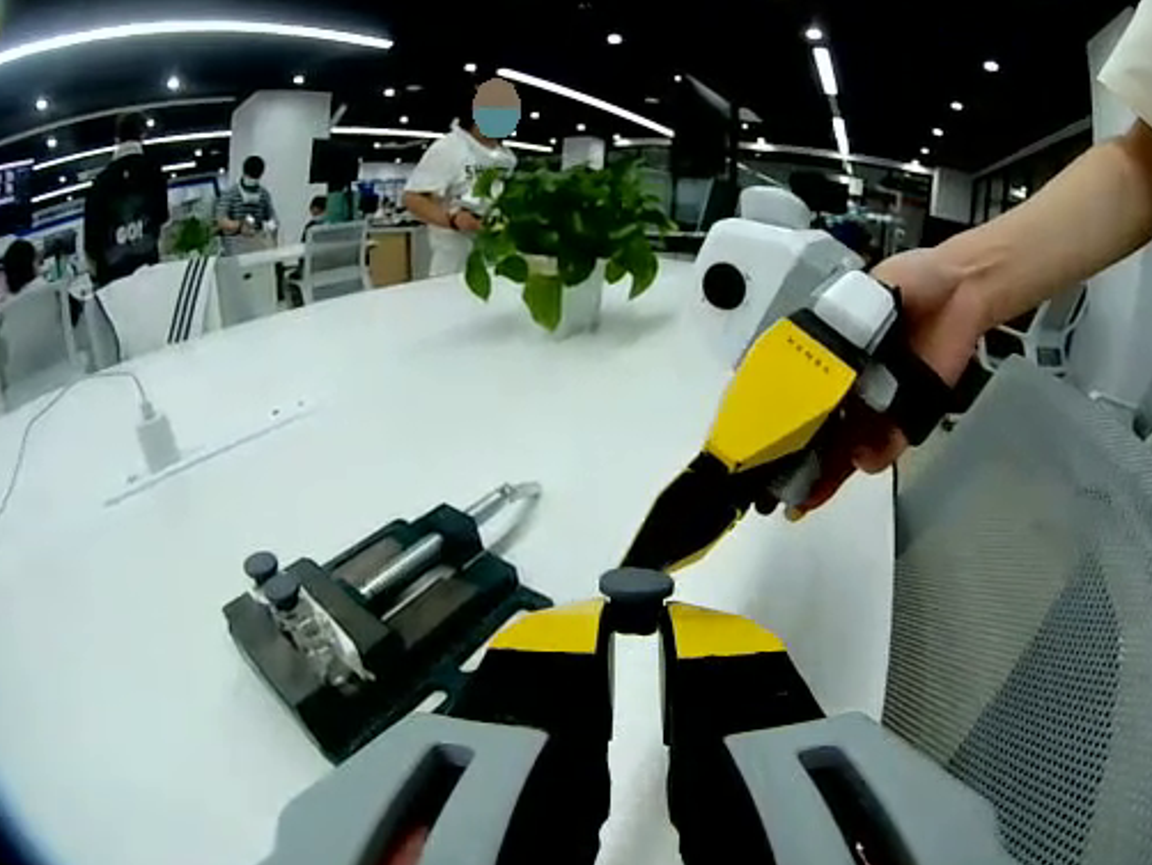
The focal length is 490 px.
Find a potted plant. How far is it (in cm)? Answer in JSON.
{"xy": [565, 230], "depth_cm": 69.1}
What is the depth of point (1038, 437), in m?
0.226
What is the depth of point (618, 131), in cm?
530.0
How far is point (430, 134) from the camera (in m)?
5.175
